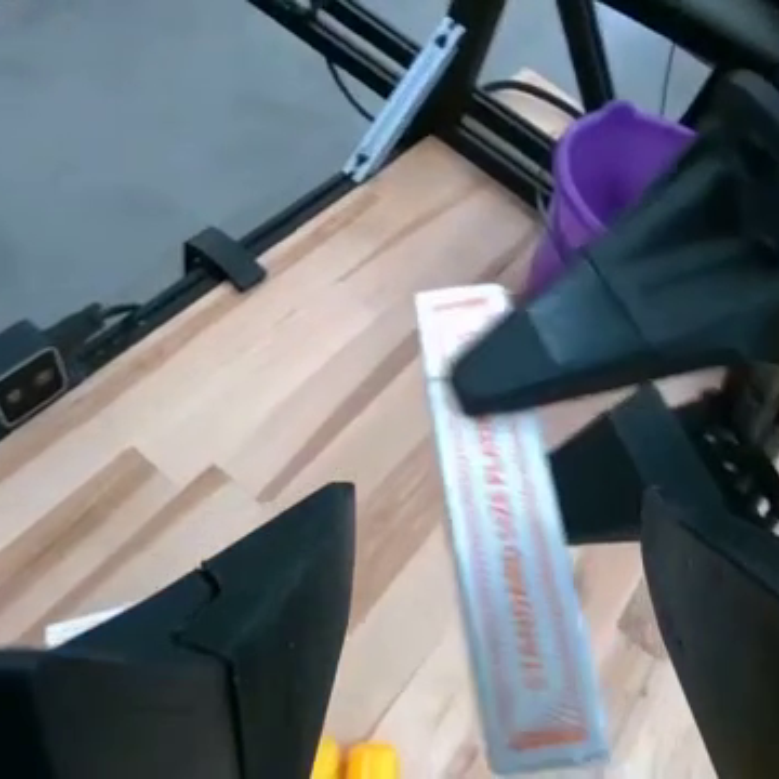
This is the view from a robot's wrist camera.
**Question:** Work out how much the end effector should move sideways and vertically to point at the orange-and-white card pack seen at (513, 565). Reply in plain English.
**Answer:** To face the orange-and-white card pack seen at (513, 565) head-on, the hand should translate 3 millimeters to the right and 18 millimeters down.

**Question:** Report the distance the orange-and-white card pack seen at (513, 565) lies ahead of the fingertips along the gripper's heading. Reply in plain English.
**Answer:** The axial distance from the jaws to the orange-and-white card pack seen at (513, 565) is 11 millimeters.

